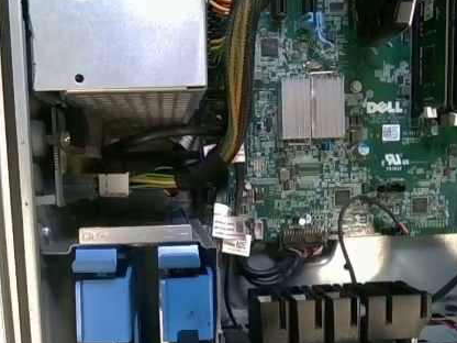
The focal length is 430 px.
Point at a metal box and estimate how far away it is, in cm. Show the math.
Location: (116, 10)
Edge pixels: (31, 35), (204, 35)
Apparent size = 204 − 31 = 173 px
True size ≈ 6.2 cm
Depth = focal length × true size / apparent size = 430 × 6.2 / 173 = 15.4 cm
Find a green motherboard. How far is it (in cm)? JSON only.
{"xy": [450, 175], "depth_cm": 31.5}
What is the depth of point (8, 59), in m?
0.150
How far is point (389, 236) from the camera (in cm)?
32.8
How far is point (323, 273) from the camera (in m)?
0.330
